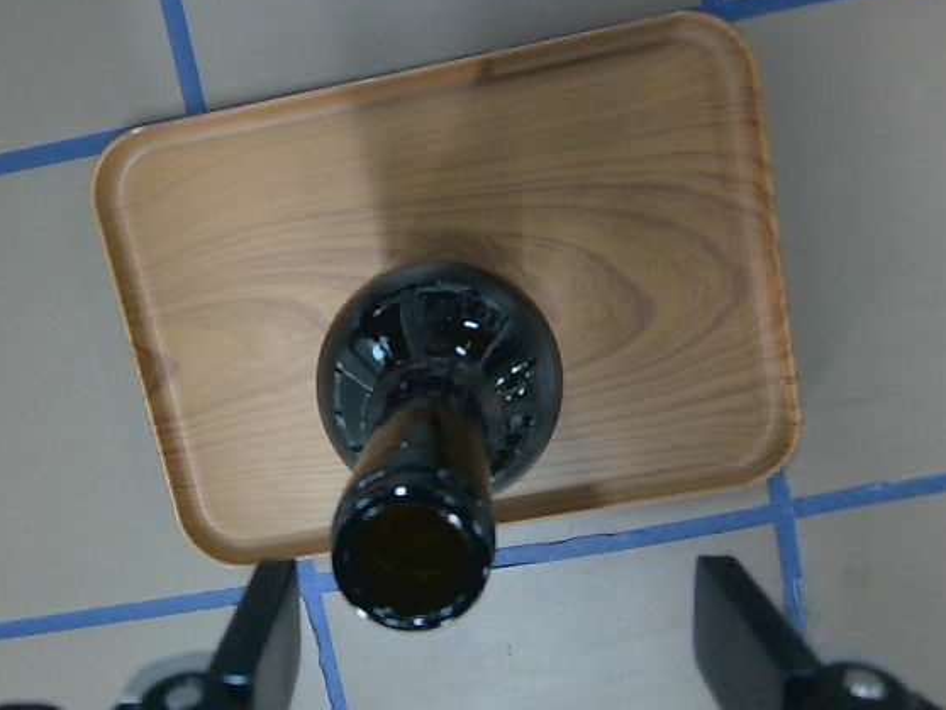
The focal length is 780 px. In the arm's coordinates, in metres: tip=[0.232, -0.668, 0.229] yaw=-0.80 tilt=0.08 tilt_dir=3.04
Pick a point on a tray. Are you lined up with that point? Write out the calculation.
Tray: pixel (587, 166)
Spot straight below the gripper: (489, 483)
Error right in the picture ~ 0.047 m
Error up in the picture ~ 0.088 m
Picture right, in the arm's axes = (cos(yaw), sin(yaw)) = (cos(-0.80), sin(-0.80)) = (0.697, -0.717)
Picture up, in the arm's axes = (-sin(yaw), cos(yaw)) = (0.717, 0.697)
Move = error right * picture right + error up * picture up = 0.047 * (0.697, -0.717) + 0.088 * (0.717, 0.697) = (0.096, 0.028) m
Target = tip + move = (0.232, -0.668) + (0.096, 0.028) = (0.328, -0.640) m
Length of the move = sqrt(0.096**2 + 0.028**2) = 0.100 m
Lined up (within 0.02 m)? 0.100 >= 0.02, so no
